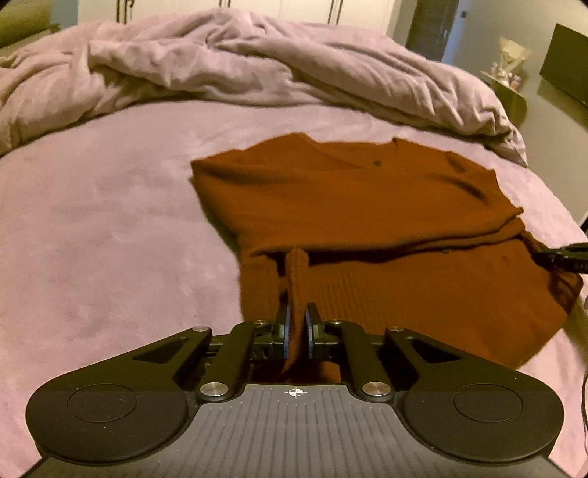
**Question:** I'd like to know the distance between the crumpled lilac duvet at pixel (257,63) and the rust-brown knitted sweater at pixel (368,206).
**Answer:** Straight line: 42.0 centimetres.

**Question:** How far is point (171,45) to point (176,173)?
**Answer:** roughly 39.1 centimetres

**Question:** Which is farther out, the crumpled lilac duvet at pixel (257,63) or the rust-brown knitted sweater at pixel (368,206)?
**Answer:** The crumpled lilac duvet is farther.

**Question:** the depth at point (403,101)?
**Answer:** Around 51.0 centimetres.

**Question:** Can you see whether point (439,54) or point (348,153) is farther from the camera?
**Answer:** The more distant is point (439,54).

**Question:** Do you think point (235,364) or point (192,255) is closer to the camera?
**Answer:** Point (235,364) is closer to the camera.

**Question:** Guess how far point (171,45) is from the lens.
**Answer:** The camera is 44.1 centimetres from point (171,45).

